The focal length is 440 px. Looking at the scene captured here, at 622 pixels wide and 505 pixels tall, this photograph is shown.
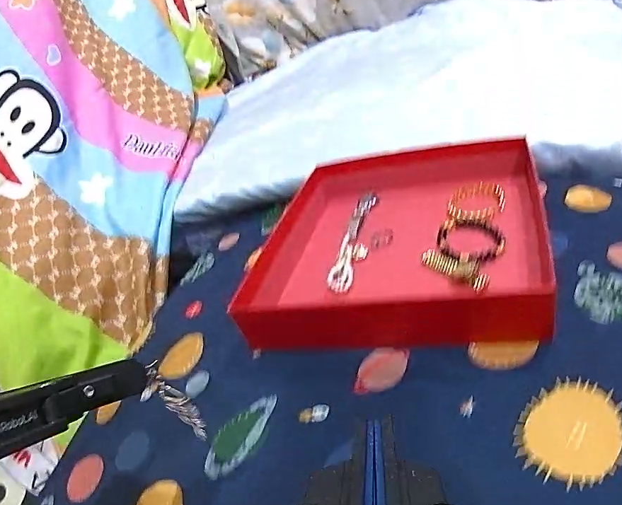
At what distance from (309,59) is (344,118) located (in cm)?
52.5

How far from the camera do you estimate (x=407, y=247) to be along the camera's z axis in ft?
1.31

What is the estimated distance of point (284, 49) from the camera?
1246mm

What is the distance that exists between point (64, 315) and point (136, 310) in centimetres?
9.6

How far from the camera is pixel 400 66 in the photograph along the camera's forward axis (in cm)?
80.6

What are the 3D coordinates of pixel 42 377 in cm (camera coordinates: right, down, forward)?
(-31.3, 12.5, 41.9)

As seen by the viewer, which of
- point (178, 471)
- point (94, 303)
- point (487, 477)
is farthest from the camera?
point (94, 303)

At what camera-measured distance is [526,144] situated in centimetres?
38.9

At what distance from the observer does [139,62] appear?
795 millimetres

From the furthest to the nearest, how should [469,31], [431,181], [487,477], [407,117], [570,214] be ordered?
[469,31] → [407,117] → [431,181] → [570,214] → [487,477]

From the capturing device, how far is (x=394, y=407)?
267 mm

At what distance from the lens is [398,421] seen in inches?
10.14

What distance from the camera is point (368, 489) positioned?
0.280 ft

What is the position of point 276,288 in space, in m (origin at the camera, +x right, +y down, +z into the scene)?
(-0.032, 0.032, 0.404)

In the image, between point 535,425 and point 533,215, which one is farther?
point 533,215

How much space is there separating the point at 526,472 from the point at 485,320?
0.10m

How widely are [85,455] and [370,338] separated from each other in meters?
0.29

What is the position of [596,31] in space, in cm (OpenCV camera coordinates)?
(59.2, -52.6, 73.1)

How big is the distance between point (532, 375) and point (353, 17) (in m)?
1.16

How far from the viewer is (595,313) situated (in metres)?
0.26

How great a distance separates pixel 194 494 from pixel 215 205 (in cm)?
40.0

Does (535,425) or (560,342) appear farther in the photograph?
(560,342)

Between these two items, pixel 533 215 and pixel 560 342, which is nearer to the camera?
pixel 560 342
